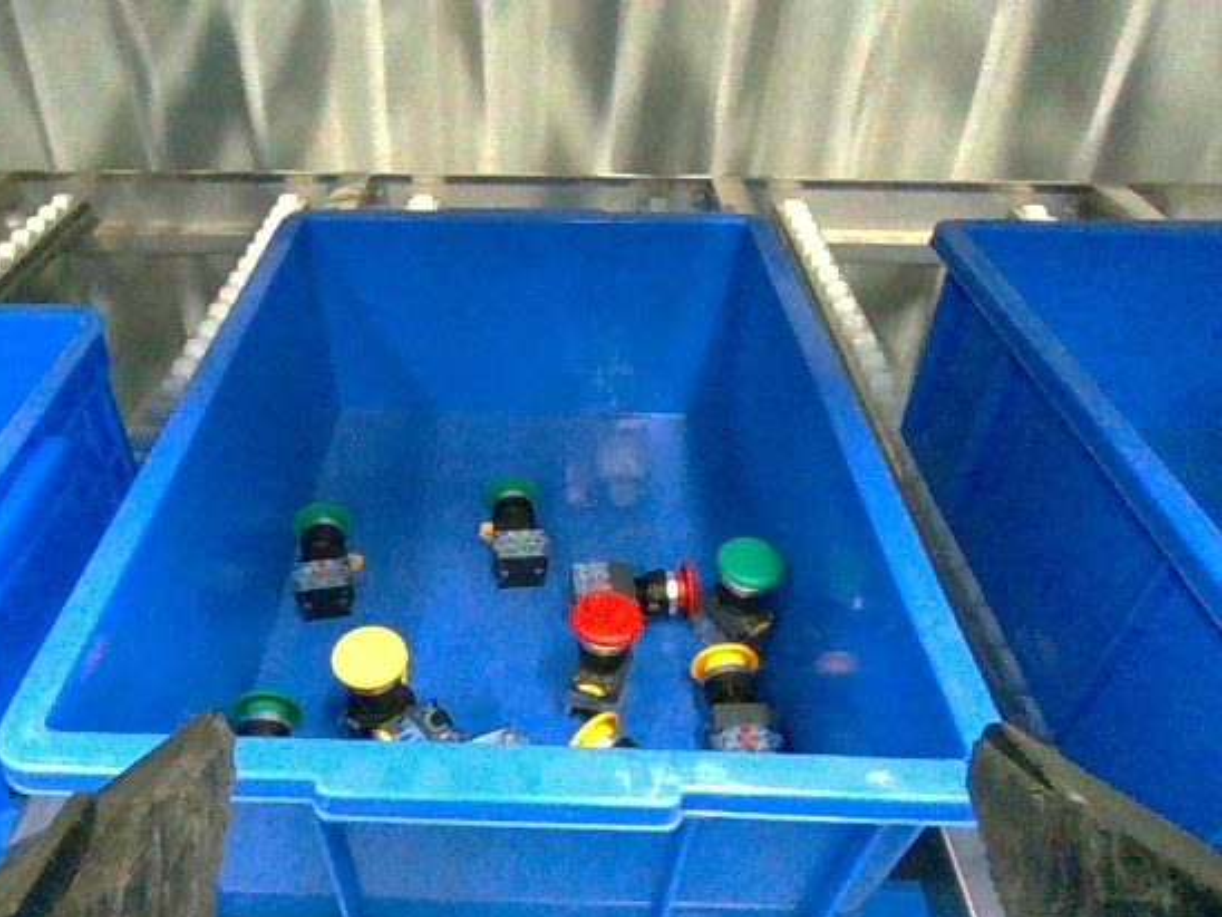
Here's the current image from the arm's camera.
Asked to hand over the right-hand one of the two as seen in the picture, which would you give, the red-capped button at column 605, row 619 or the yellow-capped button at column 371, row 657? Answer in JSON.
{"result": "the red-capped button"}
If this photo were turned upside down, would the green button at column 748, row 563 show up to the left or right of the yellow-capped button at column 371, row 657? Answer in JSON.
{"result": "left"}
